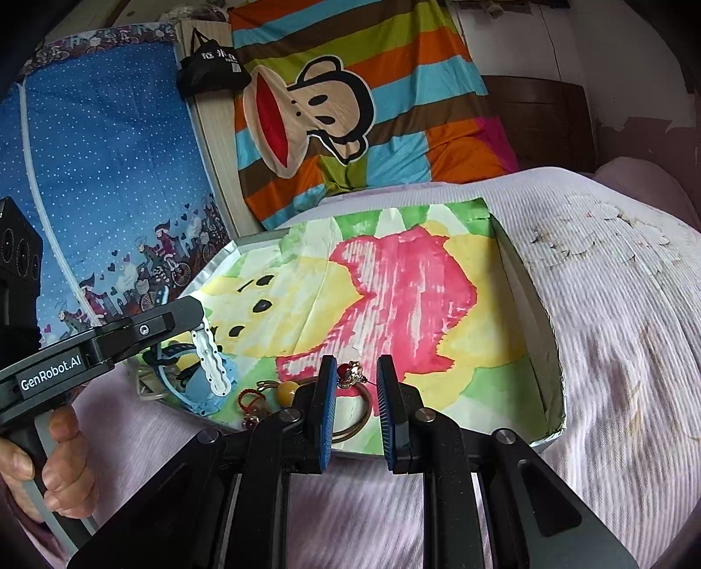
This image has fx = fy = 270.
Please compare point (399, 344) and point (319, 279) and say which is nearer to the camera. Point (399, 344)
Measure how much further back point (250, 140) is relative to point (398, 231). About 33.9 in
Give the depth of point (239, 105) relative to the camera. About 42.1 in
